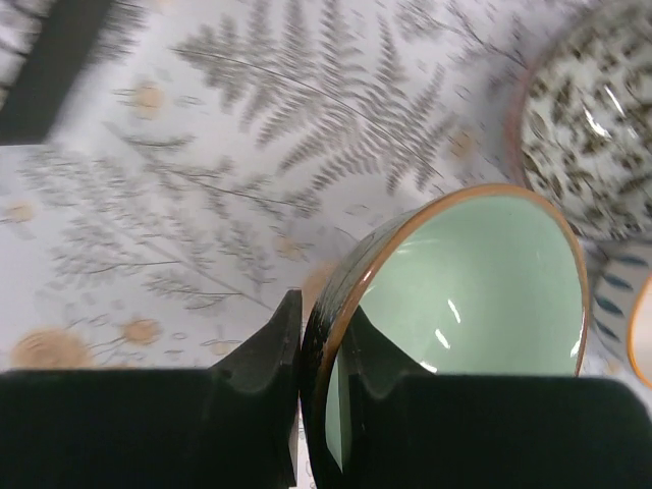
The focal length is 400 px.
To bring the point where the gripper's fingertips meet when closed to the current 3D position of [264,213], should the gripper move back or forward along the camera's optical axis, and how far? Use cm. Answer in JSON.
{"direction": "forward", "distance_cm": 8.2}

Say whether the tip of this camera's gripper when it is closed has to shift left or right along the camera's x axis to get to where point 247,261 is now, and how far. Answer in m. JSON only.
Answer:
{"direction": "left", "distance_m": 0.046}

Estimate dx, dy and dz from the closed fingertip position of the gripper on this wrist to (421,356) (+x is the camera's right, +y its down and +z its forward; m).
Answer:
(0.043, 0.028, 0.025)

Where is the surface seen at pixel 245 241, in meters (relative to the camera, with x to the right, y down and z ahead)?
(-0.047, -0.004, 0.234)

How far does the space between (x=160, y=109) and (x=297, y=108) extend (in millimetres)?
72

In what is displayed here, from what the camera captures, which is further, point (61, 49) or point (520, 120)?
point (520, 120)

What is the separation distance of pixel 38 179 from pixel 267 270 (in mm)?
130

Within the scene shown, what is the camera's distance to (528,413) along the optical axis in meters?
0.032

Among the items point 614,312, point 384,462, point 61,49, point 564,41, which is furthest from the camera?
point 614,312

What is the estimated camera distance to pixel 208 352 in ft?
0.814

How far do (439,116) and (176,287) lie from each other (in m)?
0.184

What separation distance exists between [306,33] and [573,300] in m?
0.179

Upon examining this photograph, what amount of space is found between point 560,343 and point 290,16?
199 millimetres

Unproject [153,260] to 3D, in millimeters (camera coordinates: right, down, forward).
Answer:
(-99, 6, 228)

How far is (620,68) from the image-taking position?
0.222 meters

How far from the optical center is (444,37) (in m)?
0.222

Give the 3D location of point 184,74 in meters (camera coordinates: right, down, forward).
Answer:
(-0.073, -0.090, 0.205)

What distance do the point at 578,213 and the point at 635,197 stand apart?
0.107 feet

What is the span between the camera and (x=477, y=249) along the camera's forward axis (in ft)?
0.508

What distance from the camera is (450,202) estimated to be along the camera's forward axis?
0.116 m

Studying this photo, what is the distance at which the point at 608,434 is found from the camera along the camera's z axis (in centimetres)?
3.0

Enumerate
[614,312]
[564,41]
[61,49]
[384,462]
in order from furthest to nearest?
[614,312] → [564,41] → [61,49] → [384,462]

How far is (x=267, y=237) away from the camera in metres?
0.235

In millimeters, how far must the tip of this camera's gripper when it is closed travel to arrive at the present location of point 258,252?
97

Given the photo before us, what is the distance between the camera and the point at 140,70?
0.202 metres

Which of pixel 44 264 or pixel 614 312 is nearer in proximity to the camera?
pixel 44 264

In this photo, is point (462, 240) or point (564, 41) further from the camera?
point (564, 41)
